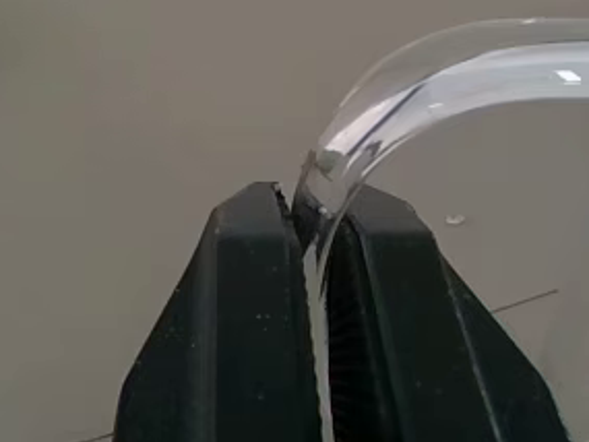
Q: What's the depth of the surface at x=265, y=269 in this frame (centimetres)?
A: Somewhere near 7.4 centimetres.
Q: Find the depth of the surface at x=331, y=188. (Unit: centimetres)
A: I'd say 8.9 centimetres.
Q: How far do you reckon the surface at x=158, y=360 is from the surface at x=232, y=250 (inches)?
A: Looks like 0.5 inches.
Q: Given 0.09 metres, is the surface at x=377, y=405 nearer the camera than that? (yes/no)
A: Yes.
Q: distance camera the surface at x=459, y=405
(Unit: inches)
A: It's about 2.5 inches away.
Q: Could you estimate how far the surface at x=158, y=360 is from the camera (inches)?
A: Depth: 2.7 inches.
